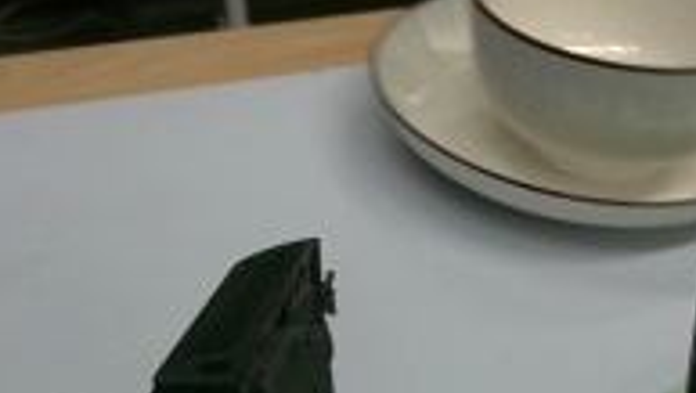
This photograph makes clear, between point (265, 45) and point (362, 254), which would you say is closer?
point (362, 254)

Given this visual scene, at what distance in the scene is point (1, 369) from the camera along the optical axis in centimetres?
24.0

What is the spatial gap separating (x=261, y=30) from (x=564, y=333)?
0.939 feet

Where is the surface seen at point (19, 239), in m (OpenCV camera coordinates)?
(-0.114, 0.016, 0.290)

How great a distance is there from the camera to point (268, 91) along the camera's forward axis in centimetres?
37.3

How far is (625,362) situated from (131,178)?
19.8 cm

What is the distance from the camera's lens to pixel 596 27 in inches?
12.77

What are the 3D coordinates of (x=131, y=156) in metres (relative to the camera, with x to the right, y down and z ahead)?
(-0.086, -0.015, 0.330)

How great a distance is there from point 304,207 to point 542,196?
0.09 m

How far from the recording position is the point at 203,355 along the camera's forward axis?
0.249ft

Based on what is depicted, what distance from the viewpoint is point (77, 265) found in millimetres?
277

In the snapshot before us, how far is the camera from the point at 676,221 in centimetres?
26.1

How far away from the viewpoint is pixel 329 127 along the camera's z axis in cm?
34.6

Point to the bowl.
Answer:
(632,48)

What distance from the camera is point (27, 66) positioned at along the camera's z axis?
432mm

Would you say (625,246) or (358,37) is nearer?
(625,246)

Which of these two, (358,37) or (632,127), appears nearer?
(632,127)

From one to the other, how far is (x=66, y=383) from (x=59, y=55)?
25.2 centimetres
